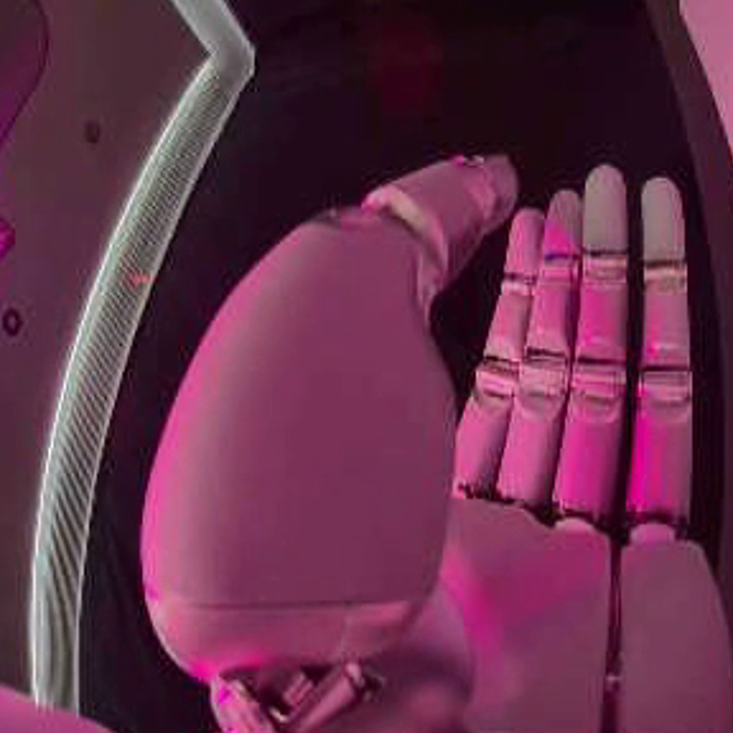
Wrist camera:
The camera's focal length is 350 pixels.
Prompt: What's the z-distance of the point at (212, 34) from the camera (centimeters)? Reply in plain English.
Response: That's 127 centimetres.

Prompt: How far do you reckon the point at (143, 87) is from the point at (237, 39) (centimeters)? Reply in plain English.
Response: Just about 52 centimetres.

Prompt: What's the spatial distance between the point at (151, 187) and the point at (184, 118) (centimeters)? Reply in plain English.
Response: Best guess: 30 centimetres.

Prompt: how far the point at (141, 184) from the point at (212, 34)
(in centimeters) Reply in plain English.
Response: That's roughly 67 centimetres.

